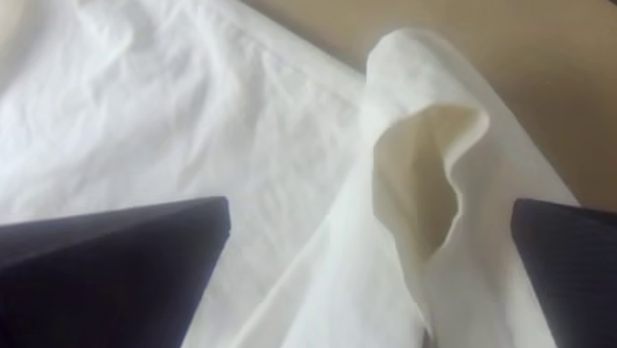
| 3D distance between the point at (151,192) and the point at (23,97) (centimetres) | 15.0 |
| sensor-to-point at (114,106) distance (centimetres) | 28.9 |
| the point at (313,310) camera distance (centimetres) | 23.1 |
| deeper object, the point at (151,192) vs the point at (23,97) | point at (23,97) |
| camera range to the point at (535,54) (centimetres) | 22.8 |
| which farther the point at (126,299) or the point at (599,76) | point at (599,76) |
